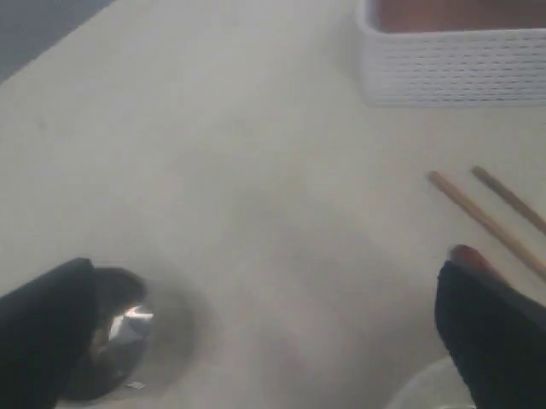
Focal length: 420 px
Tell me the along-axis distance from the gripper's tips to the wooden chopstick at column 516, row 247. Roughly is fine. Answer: Roughly 0.15 m ahead of the tips.
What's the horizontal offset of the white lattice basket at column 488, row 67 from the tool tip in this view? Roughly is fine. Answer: Maybe 0.15 m right.
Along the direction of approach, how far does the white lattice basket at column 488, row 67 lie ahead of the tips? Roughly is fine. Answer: 0.20 m from the fingertips.
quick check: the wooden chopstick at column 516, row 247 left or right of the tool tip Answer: Right for the wooden chopstick at column 516, row 247.
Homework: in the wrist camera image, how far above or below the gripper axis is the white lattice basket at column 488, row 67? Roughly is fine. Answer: Offset is 0.05 m up.
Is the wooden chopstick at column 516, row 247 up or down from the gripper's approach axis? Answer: Go down.
